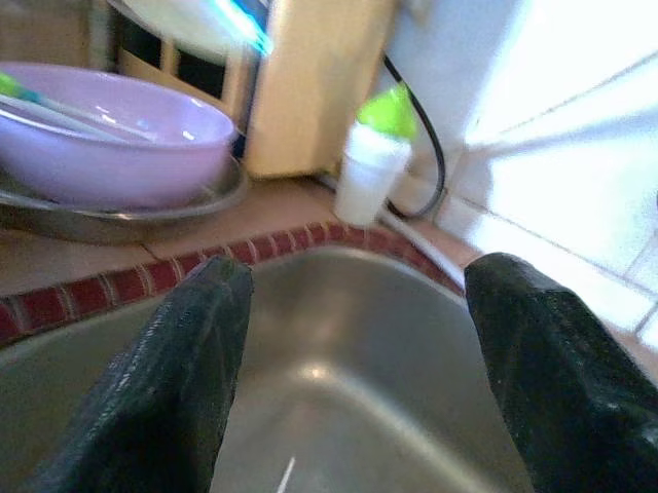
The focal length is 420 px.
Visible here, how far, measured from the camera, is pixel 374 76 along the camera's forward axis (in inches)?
16.11

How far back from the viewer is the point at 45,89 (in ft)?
0.874

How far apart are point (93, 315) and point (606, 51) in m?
0.386

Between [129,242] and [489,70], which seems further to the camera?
[489,70]

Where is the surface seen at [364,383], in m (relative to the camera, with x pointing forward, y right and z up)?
(0.370, 0.033, -0.128)

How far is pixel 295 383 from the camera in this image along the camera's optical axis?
0.364 meters

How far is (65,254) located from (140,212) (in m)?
0.045

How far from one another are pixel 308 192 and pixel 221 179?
110mm

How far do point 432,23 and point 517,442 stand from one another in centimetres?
39.4

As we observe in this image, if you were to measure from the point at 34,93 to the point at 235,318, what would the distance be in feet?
0.739

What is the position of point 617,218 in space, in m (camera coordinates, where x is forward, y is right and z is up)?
(0.324, 0.230, 0.018)

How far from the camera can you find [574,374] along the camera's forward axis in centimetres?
6.0

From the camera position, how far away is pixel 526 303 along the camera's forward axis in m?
0.073

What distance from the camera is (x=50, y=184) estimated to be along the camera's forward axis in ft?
0.691

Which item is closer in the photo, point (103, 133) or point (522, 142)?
point (103, 133)

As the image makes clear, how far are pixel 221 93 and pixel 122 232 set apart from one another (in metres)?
0.150

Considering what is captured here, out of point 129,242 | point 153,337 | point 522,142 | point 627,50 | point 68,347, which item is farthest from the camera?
point 522,142

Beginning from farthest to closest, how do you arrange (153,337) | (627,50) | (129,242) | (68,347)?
(627,50)
(129,242)
(68,347)
(153,337)

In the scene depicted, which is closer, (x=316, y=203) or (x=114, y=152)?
(x=114, y=152)

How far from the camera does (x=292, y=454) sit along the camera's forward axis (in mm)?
325

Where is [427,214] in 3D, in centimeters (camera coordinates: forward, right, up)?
(40.6, 9.8, 2.7)

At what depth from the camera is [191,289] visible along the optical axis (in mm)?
76

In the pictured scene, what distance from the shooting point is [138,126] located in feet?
0.947
